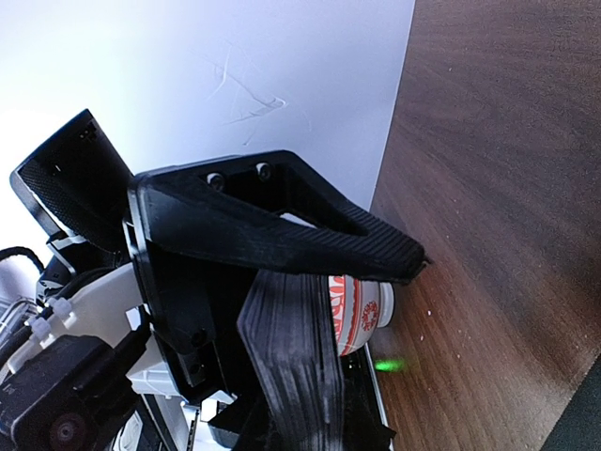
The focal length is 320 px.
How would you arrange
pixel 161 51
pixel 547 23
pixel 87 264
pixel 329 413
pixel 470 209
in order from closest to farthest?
pixel 329 413
pixel 547 23
pixel 87 264
pixel 470 209
pixel 161 51

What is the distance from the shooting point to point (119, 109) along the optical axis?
38.9 centimetres

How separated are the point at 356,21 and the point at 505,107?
0.853ft

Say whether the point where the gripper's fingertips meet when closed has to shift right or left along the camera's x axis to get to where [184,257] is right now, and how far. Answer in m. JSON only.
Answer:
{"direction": "left", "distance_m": 0.042}

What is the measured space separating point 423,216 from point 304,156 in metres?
0.230

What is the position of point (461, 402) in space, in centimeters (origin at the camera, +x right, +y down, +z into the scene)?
(9.8, 11.2, 16.1)

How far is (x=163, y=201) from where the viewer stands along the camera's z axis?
0.271 feet

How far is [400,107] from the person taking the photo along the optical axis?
1.050 ft

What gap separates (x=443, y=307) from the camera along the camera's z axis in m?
0.206

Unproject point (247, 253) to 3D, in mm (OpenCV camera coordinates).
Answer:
(-15, 8, 80)

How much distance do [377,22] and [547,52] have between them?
269 millimetres

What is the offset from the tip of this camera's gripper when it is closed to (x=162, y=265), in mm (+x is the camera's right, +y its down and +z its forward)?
(-48, -41, 5)

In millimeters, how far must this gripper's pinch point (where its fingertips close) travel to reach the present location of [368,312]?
180

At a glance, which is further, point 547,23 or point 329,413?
point 547,23

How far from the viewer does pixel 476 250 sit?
0.177m

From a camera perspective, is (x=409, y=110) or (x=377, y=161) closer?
(x=409, y=110)

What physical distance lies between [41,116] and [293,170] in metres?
0.528

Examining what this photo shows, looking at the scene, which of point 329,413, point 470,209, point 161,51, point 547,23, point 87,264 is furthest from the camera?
point 161,51

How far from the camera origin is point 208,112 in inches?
15.87

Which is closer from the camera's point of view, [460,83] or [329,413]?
[329,413]

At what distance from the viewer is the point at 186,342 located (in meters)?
0.110

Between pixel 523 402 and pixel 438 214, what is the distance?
0.151m

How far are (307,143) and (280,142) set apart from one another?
3.8 centimetres

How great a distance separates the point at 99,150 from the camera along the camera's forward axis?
14.5 cm

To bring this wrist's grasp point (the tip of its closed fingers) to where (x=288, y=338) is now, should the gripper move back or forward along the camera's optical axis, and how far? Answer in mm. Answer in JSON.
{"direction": "back", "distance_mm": 23}

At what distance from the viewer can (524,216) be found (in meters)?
0.137

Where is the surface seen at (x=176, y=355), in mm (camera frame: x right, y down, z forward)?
(-55, 56, 120)
